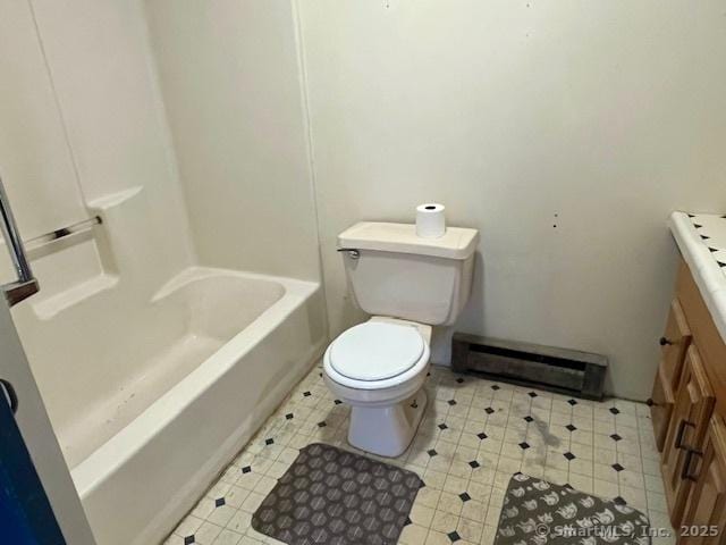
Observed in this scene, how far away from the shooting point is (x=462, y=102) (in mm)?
1746

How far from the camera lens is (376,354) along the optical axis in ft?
5.35

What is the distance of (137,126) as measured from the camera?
206cm

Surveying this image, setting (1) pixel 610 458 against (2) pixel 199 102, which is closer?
(1) pixel 610 458

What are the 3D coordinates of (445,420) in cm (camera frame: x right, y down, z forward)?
(32, 58, 190)

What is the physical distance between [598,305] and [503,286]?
14.0 inches

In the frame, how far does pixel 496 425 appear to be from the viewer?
6.08 ft

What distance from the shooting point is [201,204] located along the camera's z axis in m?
2.28

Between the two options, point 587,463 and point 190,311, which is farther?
point 190,311

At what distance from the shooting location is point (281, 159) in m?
2.05

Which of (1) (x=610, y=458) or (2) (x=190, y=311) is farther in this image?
(2) (x=190, y=311)

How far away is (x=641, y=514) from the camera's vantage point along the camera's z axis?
57.8 inches

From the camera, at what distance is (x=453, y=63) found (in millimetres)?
1708

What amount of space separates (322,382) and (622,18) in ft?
5.70

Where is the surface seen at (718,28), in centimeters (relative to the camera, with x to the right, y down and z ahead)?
(103, -70, 141)

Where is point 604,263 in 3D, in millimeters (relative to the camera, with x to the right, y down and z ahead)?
(881, -31, 1780)

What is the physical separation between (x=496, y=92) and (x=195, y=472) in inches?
64.1

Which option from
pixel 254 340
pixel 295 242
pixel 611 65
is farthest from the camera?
pixel 295 242

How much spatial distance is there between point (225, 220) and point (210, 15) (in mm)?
847

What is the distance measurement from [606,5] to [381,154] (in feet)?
2.87

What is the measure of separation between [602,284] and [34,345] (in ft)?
6.71

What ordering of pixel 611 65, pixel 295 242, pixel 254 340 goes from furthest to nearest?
pixel 295 242
pixel 254 340
pixel 611 65

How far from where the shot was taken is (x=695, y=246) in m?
1.34
